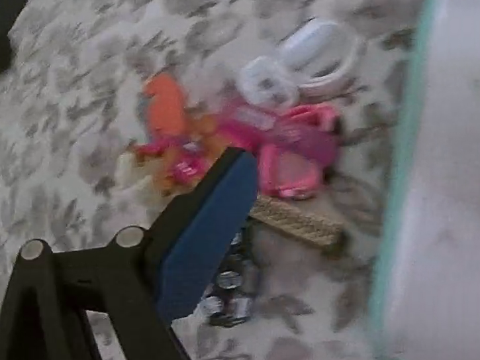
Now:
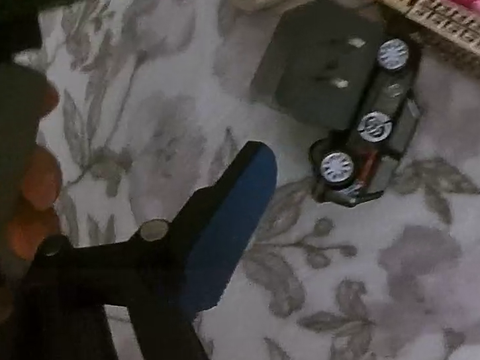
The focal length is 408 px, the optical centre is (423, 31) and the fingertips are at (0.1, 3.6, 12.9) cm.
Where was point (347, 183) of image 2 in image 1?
[222, 313]
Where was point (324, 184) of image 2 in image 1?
[208, 315]
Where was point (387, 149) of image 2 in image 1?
[242, 292]
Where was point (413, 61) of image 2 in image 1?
[246, 239]
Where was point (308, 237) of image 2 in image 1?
[223, 352]
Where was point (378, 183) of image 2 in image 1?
[240, 312]
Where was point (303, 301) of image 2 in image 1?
out of view
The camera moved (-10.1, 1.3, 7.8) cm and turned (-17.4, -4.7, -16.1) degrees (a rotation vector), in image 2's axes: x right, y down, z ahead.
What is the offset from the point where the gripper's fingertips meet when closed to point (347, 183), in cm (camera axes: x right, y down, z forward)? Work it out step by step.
In image 1: (222, 313)
Lens distortion: too large to triangulate
Depth ~ 12.7 cm
Right of the camera ~ -2.5 cm
Down from the camera ~ 5.1 cm
Offset = (right, down, depth) - fingertips = (-2.5, 5.1, 12.7) - (0.1, 3.6, 12.9) = (-2.6, 1.5, -0.2) cm
If I closed now, would that point be between the fingertips? maybe
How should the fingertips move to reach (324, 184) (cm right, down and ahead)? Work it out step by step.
In image 1: (208, 315)
Lens distortion: too large to triangulate
Depth ~ 12.7 cm
Right of the camera ~ -3.3 cm
Down from the camera ~ 5.1 cm
Offset = (right, down, depth) - fingertips = (-3.3, 5.1, 12.7) - (0.1, 3.6, 12.9) = (-3.4, 1.5, -0.2) cm
If I closed now, would that point be between the fingertips? maybe
